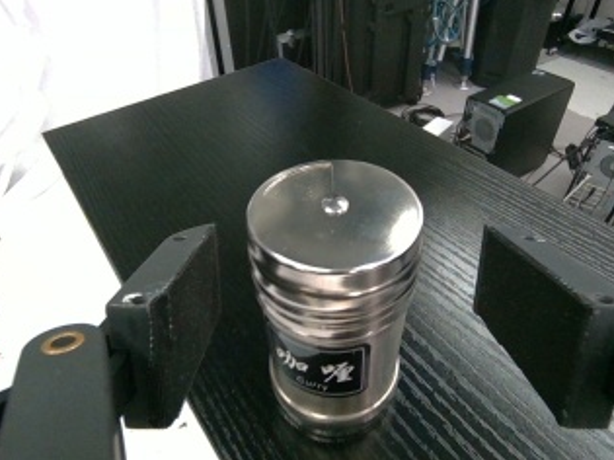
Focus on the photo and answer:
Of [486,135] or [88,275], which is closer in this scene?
[88,275]

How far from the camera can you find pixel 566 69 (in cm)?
247.2

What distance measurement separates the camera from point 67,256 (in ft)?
1.682

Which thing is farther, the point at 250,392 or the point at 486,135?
the point at 486,135

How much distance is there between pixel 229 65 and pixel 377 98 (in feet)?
2.350

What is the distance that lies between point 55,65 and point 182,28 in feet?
1.574

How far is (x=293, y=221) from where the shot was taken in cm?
9.6

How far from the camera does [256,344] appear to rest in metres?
0.162

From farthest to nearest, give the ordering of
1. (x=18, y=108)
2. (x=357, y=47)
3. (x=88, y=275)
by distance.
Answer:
(x=357, y=47) → (x=18, y=108) → (x=88, y=275)

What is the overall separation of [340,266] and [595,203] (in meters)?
1.642

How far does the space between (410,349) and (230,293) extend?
0.252ft

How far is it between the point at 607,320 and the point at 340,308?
48mm

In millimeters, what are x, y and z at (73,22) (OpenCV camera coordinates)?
(-824, -732, 1485)

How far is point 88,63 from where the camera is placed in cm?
157.3

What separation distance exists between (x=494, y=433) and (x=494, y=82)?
2.440 m

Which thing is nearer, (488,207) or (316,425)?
(316,425)

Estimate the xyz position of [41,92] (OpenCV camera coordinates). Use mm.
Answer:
(-958, -497, 1525)

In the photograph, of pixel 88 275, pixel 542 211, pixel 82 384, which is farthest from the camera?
pixel 88 275

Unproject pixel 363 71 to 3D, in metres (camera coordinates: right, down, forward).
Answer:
(0.257, -0.723, 1.920)

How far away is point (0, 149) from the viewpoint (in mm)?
1495

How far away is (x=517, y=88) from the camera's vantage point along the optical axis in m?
1.518

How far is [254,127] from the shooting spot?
28.5 centimetres

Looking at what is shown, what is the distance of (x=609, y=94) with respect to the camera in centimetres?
222.8
